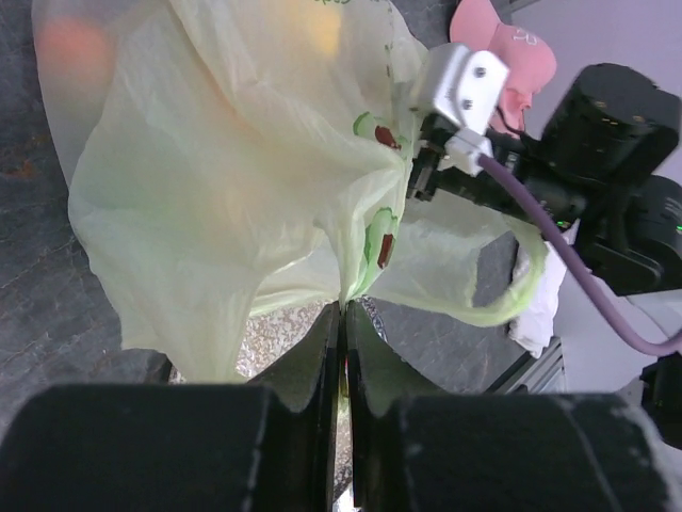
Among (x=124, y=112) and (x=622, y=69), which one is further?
(x=124, y=112)

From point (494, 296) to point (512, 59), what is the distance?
0.39m

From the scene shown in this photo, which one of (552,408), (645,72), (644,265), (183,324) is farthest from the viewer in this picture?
(645,72)

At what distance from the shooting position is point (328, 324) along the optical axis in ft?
0.39

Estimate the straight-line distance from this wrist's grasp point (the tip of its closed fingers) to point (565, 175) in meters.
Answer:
0.20

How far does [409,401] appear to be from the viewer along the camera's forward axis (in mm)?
33

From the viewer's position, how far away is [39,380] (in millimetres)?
289

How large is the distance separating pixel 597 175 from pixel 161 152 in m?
0.28

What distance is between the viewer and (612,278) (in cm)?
29.7

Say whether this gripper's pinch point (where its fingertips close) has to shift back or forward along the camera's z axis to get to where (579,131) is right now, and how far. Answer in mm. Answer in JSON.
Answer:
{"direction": "forward", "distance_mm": 96}

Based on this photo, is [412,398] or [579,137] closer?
[412,398]

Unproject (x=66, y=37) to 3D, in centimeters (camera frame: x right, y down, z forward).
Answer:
(-20.3, -15.9, 29.9)

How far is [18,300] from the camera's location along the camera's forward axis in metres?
0.28

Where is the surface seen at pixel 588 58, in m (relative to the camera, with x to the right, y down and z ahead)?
(0.458, -0.377, 0.782)

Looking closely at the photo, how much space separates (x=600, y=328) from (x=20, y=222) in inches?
39.02

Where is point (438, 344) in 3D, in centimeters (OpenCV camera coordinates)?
(13.7, 12.9, 62.3)

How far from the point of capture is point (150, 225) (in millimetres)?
267

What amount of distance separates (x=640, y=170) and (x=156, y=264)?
0.30 m

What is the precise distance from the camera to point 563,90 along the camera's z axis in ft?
2.70

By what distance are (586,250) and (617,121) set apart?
0.310ft

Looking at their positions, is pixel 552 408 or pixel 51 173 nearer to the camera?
pixel 552 408

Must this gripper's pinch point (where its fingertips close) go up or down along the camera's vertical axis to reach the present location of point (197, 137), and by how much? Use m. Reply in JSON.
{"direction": "up", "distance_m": 0.094}

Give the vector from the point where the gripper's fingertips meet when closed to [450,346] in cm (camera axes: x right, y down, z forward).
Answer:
(16.1, 11.8, 49.5)

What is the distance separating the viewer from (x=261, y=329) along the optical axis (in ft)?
1.32

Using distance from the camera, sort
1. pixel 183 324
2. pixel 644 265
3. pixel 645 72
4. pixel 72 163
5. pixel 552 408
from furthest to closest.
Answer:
pixel 645 72 > pixel 72 163 > pixel 644 265 > pixel 183 324 > pixel 552 408

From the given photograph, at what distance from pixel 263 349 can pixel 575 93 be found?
32.7cm

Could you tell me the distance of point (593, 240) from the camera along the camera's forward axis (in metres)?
0.28
